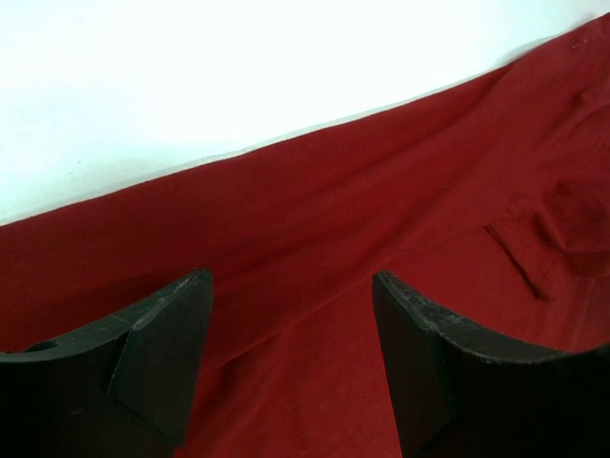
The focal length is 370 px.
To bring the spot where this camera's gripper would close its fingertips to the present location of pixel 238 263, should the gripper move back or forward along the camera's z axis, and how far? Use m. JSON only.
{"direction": "forward", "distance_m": 0.030}

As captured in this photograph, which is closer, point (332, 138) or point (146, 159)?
point (146, 159)

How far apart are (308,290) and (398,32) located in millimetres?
177

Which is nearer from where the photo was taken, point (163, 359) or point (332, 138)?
point (163, 359)

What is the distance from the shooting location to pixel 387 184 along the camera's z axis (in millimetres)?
226

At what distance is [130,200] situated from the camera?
16.2cm

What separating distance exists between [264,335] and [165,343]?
89mm

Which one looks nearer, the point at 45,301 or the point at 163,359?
the point at 163,359

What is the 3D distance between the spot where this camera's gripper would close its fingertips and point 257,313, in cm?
4.5

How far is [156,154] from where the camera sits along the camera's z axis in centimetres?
17.0

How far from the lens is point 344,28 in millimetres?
220

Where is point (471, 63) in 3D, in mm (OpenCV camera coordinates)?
(122, -128, 276)

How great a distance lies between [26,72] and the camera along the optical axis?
0.146 metres

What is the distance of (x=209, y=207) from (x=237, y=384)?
8.9 cm

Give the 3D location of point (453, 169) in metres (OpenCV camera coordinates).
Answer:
(0.100, -0.045, 0.255)

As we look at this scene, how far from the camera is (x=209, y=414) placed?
179 mm

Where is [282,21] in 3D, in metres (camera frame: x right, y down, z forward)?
(-0.014, -0.115, 0.201)

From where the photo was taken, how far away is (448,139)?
25.0 centimetres

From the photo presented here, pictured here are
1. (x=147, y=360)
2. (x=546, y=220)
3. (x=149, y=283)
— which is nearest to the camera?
(x=147, y=360)

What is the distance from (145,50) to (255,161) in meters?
0.070

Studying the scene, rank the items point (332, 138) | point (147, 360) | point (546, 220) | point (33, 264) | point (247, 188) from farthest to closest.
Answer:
point (546, 220)
point (332, 138)
point (247, 188)
point (33, 264)
point (147, 360)

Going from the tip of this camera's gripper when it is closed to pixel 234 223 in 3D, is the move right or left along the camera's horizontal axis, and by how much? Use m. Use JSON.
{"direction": "left", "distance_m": 0.029}

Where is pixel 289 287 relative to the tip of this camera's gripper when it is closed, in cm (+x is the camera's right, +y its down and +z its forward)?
(-0.4, 1.1, 4.1)

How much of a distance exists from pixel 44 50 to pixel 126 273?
0.315ft

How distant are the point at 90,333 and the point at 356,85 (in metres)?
0.197

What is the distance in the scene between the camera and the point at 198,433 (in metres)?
0.177

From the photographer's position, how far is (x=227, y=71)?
0.186 m
